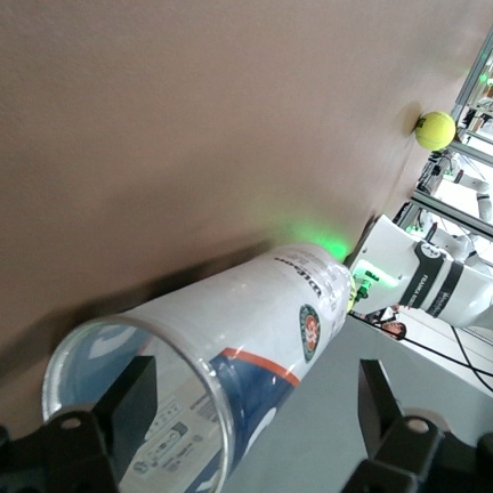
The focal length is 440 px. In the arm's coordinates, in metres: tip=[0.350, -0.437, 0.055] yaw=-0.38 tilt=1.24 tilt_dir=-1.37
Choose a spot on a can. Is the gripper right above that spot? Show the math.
Can: pixel (234, 339)
Spot straight below the gripper: (257, 391)
Gap right in the image ≈ 0.010 m (measured parallel to the ground, though from here the point appears left of the landing spot)
Gap up in the image ≈ 0.010 m
Image right, in the arm's axes = (cos(yaw), sin(yaw)) = (cos(-0.38), sin(-0.38)) = (0.929, -0.371)
Image up, in the arm's axes = (-sin(yaw), cos(yaw)) = (0.371, 0.929)
Move = gap right × image right + gap up × image up = 0.010 × (0.929, -0.371) + 0.010 × (0.371, 0.929) = (0.013, 0.006) m
Target = tip + move = (0.350, -0.437) + (0.013, 0.006) = (0.363, -0.431) m
Length of the move = √(0.013² + 0.006²) = 0.014 m
Lined up (within 0.02 m)? 0.014 < 0.02, so yes
